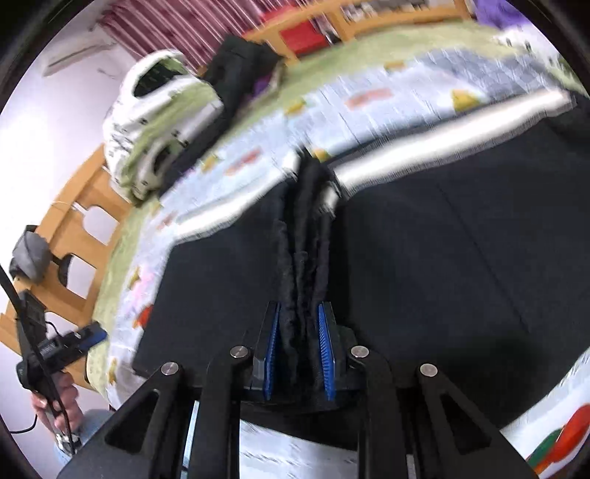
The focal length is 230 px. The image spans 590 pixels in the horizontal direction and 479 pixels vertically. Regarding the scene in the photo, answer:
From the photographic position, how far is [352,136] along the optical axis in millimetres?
279

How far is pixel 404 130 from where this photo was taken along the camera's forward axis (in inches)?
8.46

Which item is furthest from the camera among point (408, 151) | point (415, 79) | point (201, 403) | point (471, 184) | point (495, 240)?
point (415, 79)

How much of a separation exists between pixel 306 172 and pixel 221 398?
0.191m

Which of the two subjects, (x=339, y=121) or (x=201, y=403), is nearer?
(x=201, y=403)

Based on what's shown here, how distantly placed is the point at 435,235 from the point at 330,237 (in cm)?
8.3

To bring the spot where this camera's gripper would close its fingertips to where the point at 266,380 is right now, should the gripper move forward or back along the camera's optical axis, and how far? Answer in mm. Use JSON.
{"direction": "back", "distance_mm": 62}

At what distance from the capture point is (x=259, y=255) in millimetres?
211

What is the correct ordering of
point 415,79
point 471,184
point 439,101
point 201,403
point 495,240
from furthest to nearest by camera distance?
point 415,79 > point 439,101 > point 471,184 > point 495,240 > point 201,403

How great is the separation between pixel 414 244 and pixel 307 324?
0.303 ft

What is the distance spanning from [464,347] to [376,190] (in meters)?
0.147

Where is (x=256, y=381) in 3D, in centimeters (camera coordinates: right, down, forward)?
(-1.4, 4.4, 6.7)

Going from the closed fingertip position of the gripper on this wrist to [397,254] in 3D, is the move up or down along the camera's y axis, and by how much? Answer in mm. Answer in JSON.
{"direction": "up", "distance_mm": 34}

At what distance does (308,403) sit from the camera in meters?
0.115

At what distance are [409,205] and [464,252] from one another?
0.060 meters

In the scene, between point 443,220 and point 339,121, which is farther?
point 339,121

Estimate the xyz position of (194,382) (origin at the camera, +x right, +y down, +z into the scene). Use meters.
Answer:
(-0.037, 0.047, 0.065)

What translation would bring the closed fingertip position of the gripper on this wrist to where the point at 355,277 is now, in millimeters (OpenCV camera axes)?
(38, -18, 27)

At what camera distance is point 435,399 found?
5.0 cm

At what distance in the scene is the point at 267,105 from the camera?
58.0 cm

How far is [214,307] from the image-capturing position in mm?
207

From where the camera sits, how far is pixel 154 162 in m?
0.609

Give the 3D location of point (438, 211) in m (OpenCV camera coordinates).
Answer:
(0.107, -0.031, 0.150)

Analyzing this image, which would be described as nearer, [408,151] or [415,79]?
[408,151]

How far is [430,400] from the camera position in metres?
0.050

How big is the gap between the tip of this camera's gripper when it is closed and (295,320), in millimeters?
6

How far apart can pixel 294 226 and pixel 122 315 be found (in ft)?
1.604
